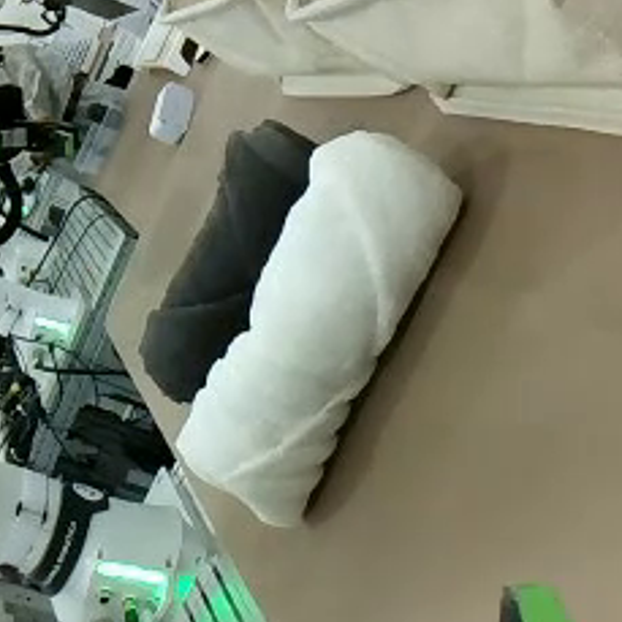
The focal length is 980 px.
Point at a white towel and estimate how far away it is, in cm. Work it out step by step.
Position in the image: (368, 226)
Endpoints: (231, 492), (404, 147)
Size in pixels = sqrt((404 - 231)**2 + (492 - 147)**2) = 386 px
Real size ~ 20.3 cm
Depth = focal length * real size / size in pixels = 980 * 20.3 / 386 = 51.5 cm
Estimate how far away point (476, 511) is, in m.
0.42
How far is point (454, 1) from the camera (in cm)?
36.4
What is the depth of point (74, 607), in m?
1.04
